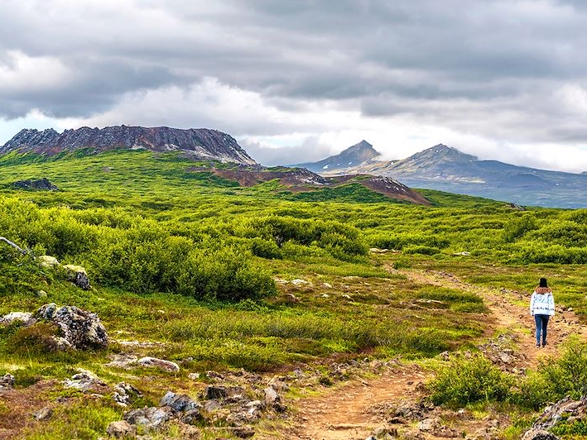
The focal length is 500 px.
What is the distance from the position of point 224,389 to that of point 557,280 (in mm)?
35231

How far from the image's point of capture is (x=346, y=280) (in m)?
38.5

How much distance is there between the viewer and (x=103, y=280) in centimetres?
2588

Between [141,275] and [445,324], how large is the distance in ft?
51.5

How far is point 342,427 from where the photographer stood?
37.7 feet

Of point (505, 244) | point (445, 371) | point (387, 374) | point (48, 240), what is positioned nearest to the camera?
point (445, 371)

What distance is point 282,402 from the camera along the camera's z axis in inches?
493

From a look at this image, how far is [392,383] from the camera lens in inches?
618

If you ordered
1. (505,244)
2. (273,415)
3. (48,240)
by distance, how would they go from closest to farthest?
(273,415), (48,240), (505,244)

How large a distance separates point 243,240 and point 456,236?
116 ft

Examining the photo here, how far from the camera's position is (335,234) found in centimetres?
5822

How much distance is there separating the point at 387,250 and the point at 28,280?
51.7 meters

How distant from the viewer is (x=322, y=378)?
49.7 ft

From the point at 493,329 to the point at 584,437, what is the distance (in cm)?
1734

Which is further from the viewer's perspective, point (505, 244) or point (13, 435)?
point (505, 244)

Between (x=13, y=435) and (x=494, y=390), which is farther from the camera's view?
(x=494, y=390)

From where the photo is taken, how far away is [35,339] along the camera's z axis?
46.6 ft

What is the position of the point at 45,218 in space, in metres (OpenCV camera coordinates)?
(-15.13, -0.07, 30.92)

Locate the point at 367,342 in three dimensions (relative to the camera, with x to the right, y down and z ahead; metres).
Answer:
(2.99, 4.99, 20.44)

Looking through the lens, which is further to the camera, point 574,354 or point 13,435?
point 574,354

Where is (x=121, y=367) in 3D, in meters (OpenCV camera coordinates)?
(-4.71, 4.04, 13.81)

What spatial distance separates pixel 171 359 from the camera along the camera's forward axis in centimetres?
1521

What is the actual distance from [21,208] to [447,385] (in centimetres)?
2902
